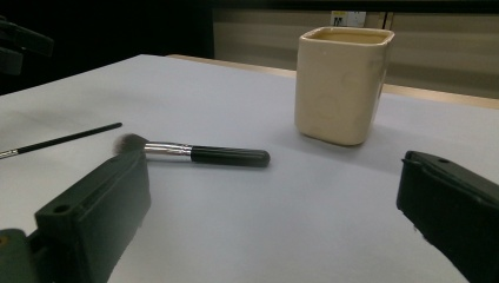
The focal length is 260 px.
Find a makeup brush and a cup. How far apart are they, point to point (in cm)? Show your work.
Makeup brush: pixel (203, 155), depth ≈ 25.9 cm
Cup: pixel (344, 53), depth ≈ 22.8 cm
Offset in the image plane ≈ 16.1 cm
Depth offset = 25.9 - 22.8 = 3.1 cm
Distance = √(offset in the image plane² + depth offset²) = √(16.1² + 3.1²) = 16.4 cm
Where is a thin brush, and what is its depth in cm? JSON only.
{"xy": [13, 152], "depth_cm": 30.1}
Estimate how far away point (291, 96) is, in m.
0.403
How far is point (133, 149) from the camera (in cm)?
26.1
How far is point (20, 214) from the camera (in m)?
0.218
